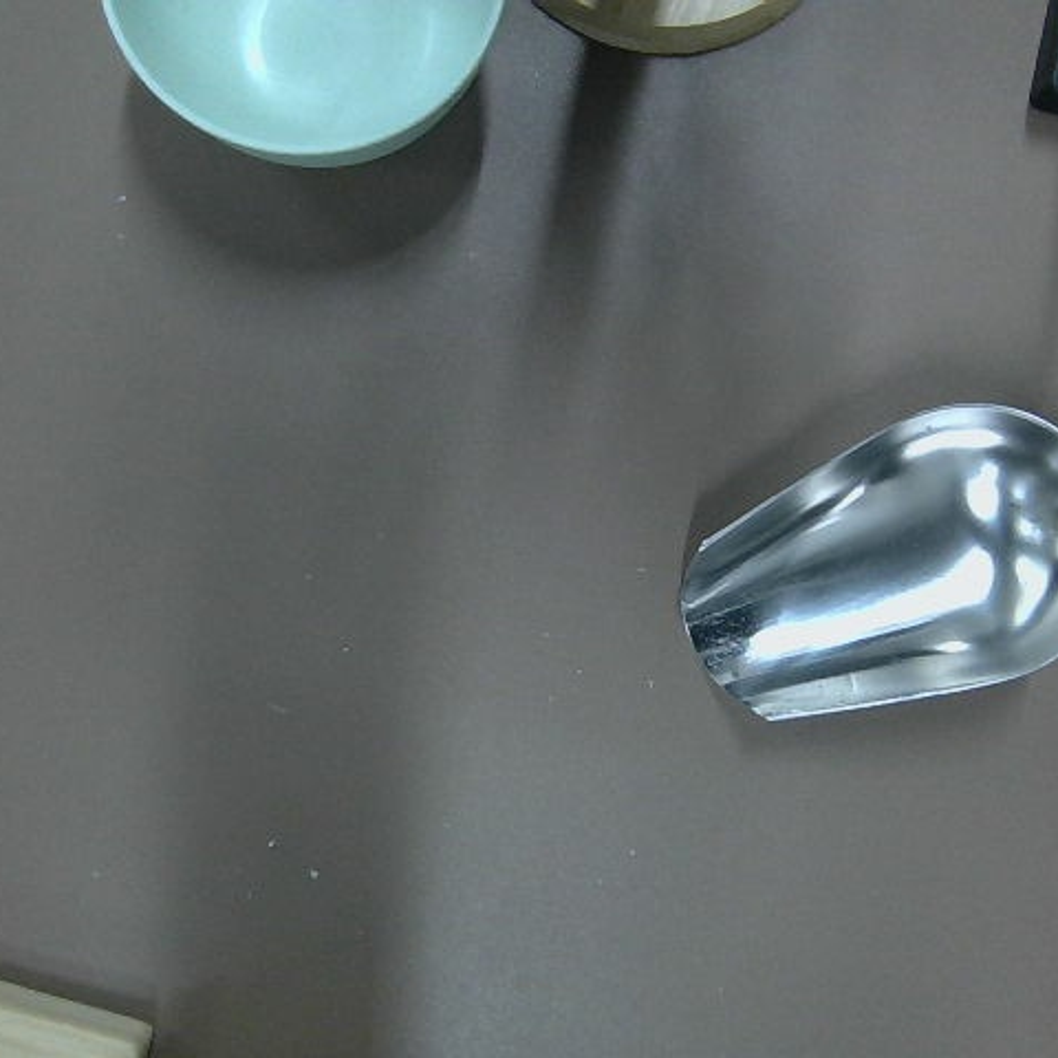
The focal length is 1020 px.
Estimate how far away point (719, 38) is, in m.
0.391
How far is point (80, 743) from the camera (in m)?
0.373
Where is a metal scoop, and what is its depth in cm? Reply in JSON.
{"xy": [942, 556], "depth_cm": 35.8}
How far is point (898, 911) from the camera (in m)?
0.384
